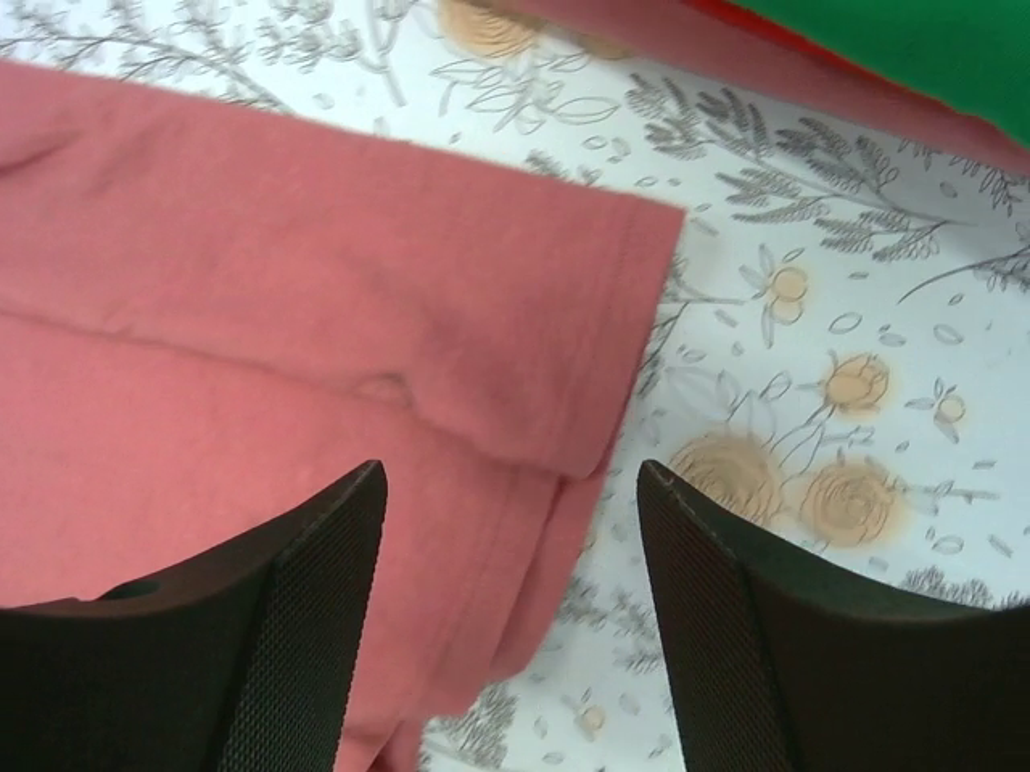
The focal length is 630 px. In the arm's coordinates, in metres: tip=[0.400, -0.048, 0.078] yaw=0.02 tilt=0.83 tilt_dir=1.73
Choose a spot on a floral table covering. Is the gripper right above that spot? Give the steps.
Floral table covering: pixel (834, 370)
Going straight down, the gripper lands at: (538, 443)
Offset right in the picture ~ 0.094 m
Offset up in the picture ~ 0.023 m
Picture right, in the arm's axes = (cos(yaw), sin(yaw)) = (cos(0.02), sin(0.02)) = (1.000, 0.020)
Picture up, in the arm's axes = (-sin(yaw), cos(yaw)) = (-0.020, 1.000)
Move = offset right * picture right + offset up * picture up = 0.094 * (1.000, 0.020) + 0.023 * (-0.020, 1.000) = (0.094, 0.025) m
New position = tip + move = (0.400, -0.048) + (0.094, 0.025) = (0.494, -0.023) m
Length of the move = sqrt(0.094**2 + 0.025**2) = 0.097 m
Lined up (within 0.02 m)? 0.097 >= 0.02, so no
